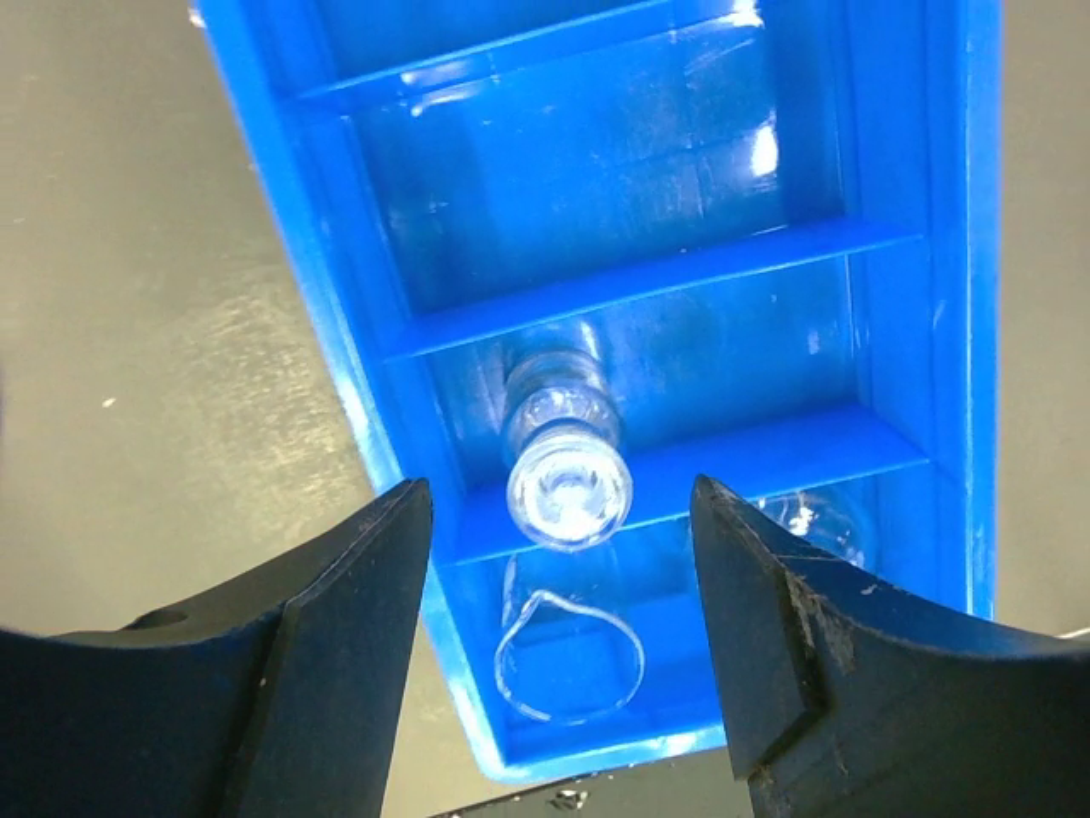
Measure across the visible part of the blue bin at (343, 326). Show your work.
Physical size ~ 20.9 cm
Opposite edges: (338, 391), (997, 391)
Size in the image = 997 - 338 = 659 px
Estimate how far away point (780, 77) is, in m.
0.246
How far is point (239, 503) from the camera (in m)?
0.307
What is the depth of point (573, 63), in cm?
24.2
